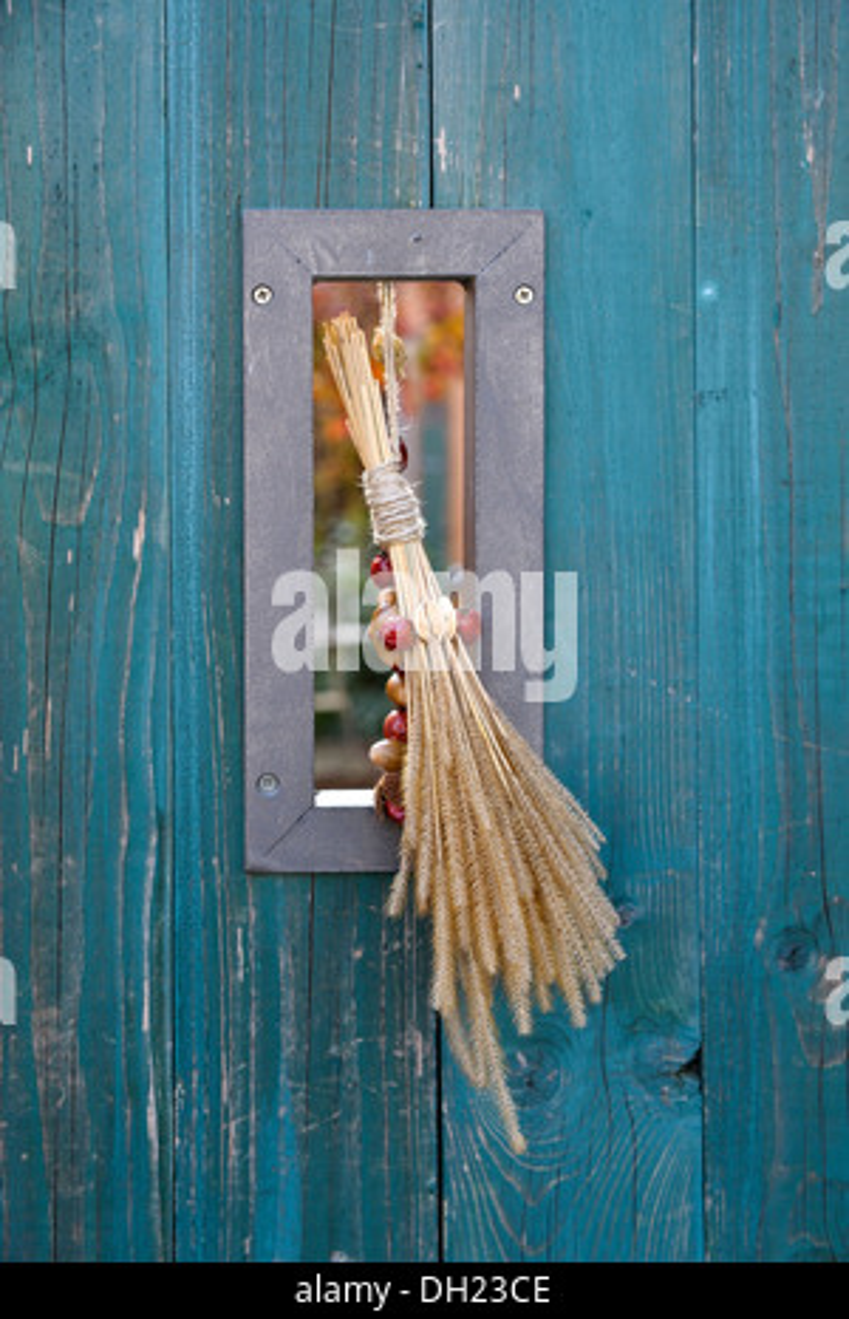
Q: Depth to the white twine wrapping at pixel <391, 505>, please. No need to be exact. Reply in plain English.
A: 0.99 meters, roughly.
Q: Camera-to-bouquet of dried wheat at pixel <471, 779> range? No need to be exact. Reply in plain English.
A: It's roughly 0.96 meters from the lens.
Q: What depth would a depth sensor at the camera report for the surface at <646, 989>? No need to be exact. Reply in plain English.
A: The depth is 1.04 meters.
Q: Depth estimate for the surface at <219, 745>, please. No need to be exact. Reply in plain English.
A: 1.03 meters, roughly.
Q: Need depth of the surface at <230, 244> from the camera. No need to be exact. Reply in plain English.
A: Somewhere near 1.02 meters.
